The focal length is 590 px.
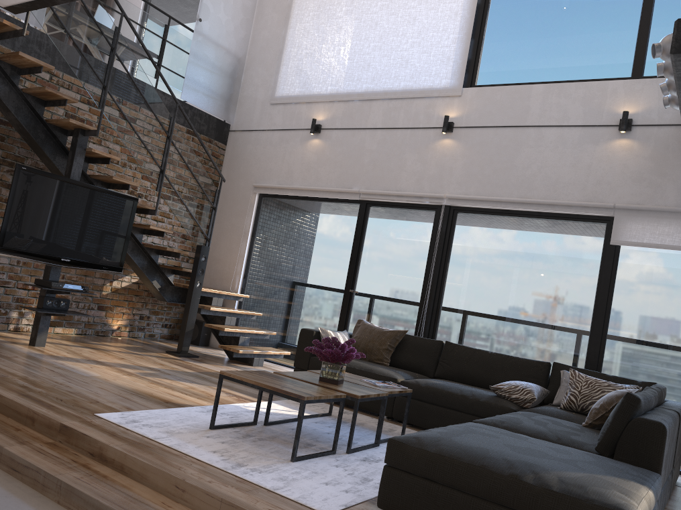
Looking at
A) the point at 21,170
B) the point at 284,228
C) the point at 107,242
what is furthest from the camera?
the point at 284,228

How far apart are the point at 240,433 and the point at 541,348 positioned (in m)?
3.14

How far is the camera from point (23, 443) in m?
2.98

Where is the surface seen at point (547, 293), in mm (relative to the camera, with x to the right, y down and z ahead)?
(1926, 357, 5543)

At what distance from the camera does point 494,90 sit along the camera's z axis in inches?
239

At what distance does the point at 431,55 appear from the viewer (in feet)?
21.4

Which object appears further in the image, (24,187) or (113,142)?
(113,142)

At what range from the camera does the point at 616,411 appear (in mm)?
3053

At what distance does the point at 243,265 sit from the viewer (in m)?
7.54

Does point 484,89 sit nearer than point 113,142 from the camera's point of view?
Yes

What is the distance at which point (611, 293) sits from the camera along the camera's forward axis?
5.23m

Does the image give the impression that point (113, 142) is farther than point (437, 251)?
Yes

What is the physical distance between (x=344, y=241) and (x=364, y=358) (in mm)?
1707

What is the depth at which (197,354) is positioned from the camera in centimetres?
670

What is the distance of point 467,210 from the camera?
19.9ft

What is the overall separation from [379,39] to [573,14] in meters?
2.13

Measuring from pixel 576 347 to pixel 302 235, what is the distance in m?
3.34

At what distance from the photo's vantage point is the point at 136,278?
7.06m

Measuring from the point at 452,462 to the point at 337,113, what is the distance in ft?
17.5

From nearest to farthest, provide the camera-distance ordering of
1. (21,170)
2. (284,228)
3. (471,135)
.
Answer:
(21,170), (471,135), (284,228)

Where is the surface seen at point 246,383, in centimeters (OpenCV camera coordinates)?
(-54, 74, 339)

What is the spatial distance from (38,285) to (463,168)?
4157mm

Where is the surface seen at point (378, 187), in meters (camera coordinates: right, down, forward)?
(0.42, -0.75, 6.63)
